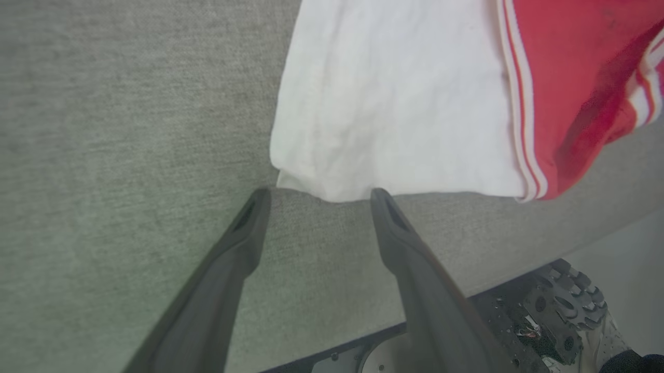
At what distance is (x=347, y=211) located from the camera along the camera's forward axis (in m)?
0.110

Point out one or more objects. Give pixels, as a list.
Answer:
- shoe (576,311)

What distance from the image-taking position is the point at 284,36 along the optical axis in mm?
97

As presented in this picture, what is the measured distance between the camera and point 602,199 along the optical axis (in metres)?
0.153

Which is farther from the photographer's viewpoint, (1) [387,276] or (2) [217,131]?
(1) [387,276]

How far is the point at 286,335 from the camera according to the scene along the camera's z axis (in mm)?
112

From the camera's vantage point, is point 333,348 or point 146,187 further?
point 333,348

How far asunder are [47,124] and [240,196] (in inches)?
2.67

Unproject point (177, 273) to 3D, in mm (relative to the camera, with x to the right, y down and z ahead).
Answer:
(-58, 36, 95)

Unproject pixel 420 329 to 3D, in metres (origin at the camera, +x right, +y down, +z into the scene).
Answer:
(0.022, 0.037, 0.061)

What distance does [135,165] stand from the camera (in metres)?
0.088

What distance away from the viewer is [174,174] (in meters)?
0.091

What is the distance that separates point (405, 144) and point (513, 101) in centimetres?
6.3

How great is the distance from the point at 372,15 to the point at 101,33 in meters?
0.100

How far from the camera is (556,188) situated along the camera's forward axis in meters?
0.133

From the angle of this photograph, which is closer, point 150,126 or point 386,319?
point 150,126

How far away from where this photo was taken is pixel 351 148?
10.4cm

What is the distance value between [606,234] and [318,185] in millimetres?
201
